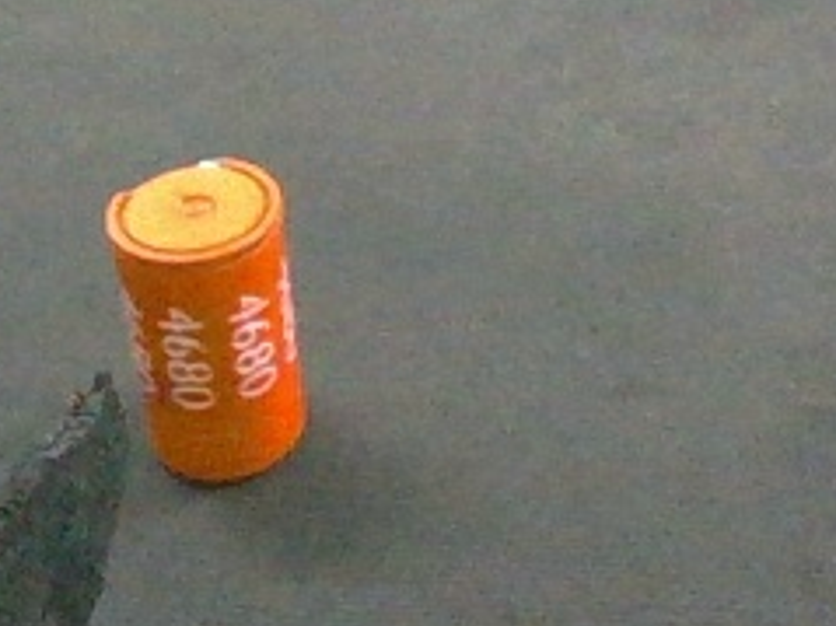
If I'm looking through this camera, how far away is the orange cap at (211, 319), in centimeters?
It's about 36 centimeters away.
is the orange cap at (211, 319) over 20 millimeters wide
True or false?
True
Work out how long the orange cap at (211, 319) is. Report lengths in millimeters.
My estimate is 89 millimeters.
